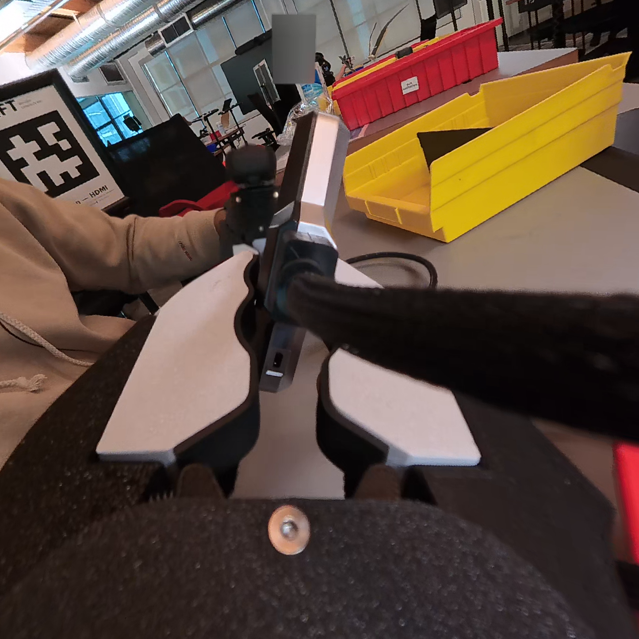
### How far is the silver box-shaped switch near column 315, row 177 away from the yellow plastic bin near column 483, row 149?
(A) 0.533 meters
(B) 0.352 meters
B

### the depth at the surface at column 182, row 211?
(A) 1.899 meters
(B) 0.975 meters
B

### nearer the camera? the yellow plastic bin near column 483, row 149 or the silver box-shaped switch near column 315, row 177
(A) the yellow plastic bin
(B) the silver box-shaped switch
B

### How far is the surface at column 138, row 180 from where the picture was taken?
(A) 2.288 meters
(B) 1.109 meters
B

